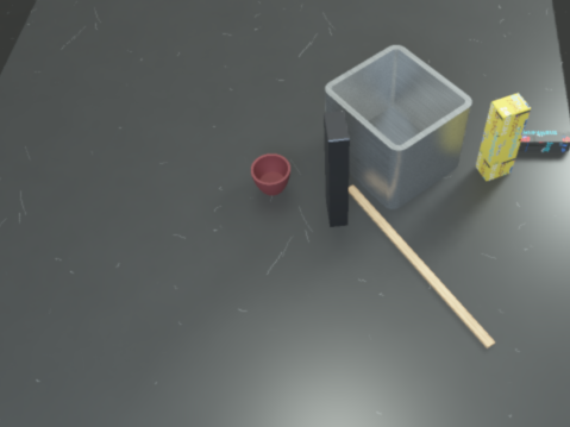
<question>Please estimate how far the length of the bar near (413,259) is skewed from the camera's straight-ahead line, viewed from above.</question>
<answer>28 deg</answer>
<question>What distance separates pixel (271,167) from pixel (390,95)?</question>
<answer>0.174 meters</answer>
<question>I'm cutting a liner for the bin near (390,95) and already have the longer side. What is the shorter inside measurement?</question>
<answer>0.099 meters</answer>
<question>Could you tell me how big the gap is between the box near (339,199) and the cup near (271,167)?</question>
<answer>0.043 meters</answer>
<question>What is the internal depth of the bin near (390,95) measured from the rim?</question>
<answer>0.097 meters</answer>
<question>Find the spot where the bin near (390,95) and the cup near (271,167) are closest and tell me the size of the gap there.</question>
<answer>0.059 meters</answer>
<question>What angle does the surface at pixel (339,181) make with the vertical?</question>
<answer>0 deg</answer>
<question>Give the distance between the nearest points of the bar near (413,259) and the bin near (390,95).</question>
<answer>0.009 meters</answer>
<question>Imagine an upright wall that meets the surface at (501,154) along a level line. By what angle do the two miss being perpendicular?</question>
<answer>90 deg</answer>
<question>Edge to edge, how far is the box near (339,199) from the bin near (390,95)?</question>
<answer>0.029 meters</answer>
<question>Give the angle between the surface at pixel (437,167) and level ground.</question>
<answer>90 deg</answer>
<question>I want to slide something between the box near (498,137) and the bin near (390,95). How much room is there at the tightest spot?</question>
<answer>0.019 meters</answer>
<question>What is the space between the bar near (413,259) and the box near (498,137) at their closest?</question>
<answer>0.128 meters</answer>
